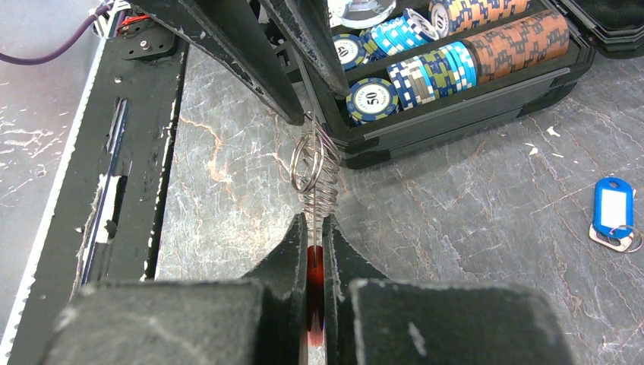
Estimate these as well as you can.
**Depth reading at the surface at 592,335 (inches)?**
8.3 inches

**Range to the surface at 277,270 (inches)?**
3.3 inches

**From the surface at 333,280, how far is the surface at 620,268 (inches)?**
9.9 inches

**Is the surface at 333,280 nearer the camera than the surface at 620,268, or is it the reverse?**
The surface at 333,280

**Depth to the surface at 627,27, please. Answer in inches.**
9.5 inches

**Work out how far the surface at 615,113 is from the camera's viewpoint. Answer in inches.**
10.5 inches

**how about the surface at 242,344, is it farther than 0.7 inches from the camera
Yes or no?**
Yes

